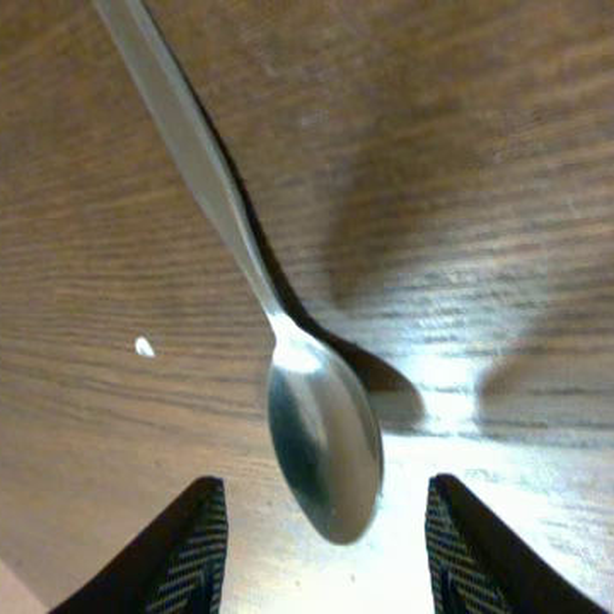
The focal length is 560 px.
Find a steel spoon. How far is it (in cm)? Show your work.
Position in the image: (323, 425)
Edges: (174, 59), (363, 529)
Size in the image = sqrt((363 - 174)**2 + (529 - 59)**2) = 507 px
Physical size ~ 9.4 cm
Distance = focal length * physical size / size in the image = 560 * 9.4 / 507 = 10.4 cm
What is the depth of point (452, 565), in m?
0.078
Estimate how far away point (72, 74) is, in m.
0.097
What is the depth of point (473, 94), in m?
0.067
